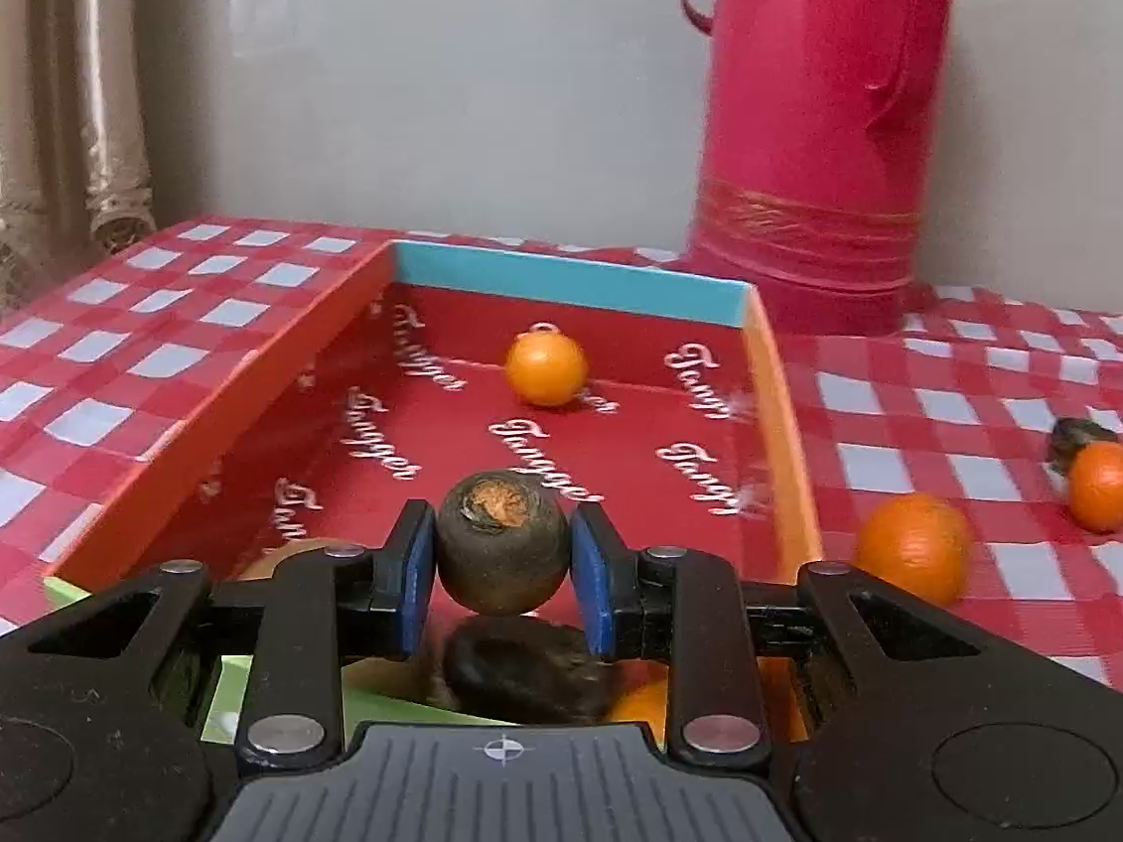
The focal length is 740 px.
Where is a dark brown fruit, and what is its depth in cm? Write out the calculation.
Pixel: (501, 526)
Edges: (499, 470), (505, 613)
Size in pixels = sqrt((505 - 499)^2 + (613 - 470)^2) = 143 px
Real size: about 2.7 cm
Distance from the camera = focal length * real size / size in pixels = 740 * 2.7 / 143 = 14.0 cm
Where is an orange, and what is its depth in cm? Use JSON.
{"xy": [914, 540], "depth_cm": 19.9}
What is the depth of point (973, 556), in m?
0.232
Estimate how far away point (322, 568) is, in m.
0.096
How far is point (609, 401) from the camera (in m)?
0.328
